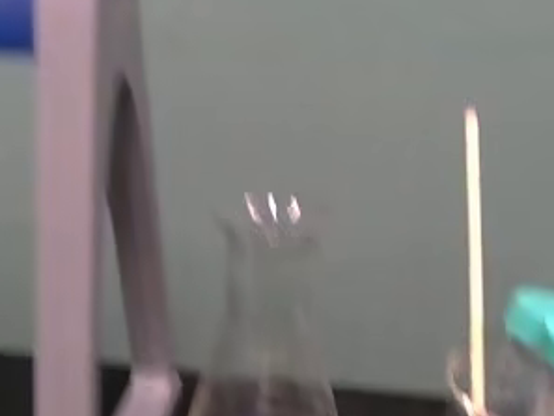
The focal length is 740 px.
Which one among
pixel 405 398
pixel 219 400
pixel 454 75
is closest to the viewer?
pixel 219 400

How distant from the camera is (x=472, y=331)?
0.290 metres

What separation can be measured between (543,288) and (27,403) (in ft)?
1.515

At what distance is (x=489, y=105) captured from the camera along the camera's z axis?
620 millimetres

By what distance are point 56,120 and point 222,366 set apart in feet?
0.353

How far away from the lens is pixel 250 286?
26.1 cm

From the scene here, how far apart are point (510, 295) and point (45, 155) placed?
0.519 metres

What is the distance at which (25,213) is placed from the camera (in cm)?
71.3

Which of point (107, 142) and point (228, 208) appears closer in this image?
point (107, 142)

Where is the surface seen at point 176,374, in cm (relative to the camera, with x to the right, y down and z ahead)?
(-5.6, 9.2, 39.8)

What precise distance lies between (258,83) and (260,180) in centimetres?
8.4

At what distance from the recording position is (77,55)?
9.50 inches

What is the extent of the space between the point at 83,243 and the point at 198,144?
1.371ft

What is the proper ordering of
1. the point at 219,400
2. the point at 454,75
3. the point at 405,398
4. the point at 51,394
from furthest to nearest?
the point at 454,75, the point at 405,398, the point at 219,400, the point at 51,394

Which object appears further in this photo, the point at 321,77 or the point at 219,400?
the point at 321,77

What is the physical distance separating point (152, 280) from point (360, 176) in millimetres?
331

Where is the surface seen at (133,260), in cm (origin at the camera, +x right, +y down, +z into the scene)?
(-6.8, 2.5, 34.4)

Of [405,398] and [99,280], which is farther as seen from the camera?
[405,398]

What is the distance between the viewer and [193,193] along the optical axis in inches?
26.55

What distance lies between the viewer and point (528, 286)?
66.3 centimetres

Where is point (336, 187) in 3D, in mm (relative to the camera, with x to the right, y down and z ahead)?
(51, -16, 657)

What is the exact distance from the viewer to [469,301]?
0.672 m

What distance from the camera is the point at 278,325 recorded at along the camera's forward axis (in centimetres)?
26.3
